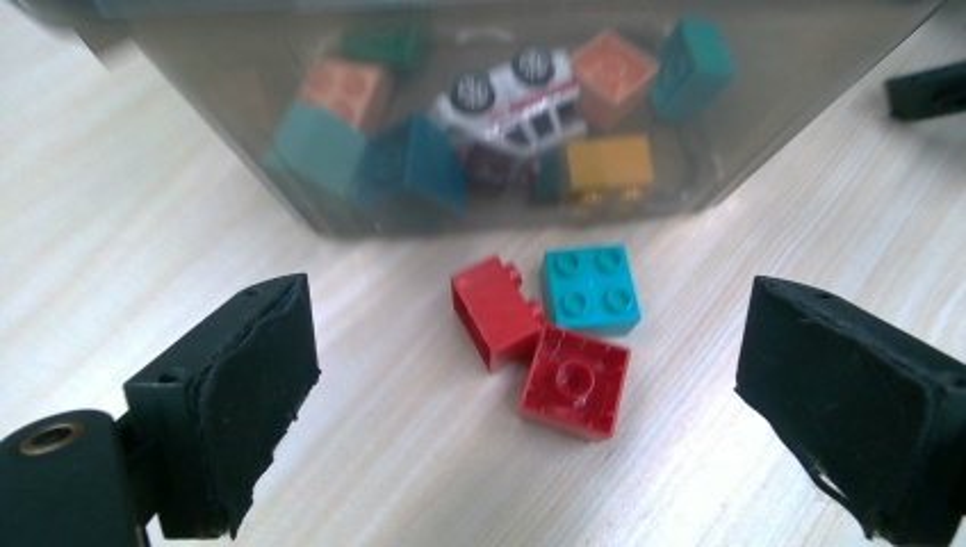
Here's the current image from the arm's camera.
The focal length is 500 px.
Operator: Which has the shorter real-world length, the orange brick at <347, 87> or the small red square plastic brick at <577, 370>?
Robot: The orange brick.
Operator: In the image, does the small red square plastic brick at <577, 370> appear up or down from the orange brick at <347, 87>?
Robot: Down.
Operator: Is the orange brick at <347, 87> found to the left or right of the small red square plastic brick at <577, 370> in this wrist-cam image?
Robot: Left.
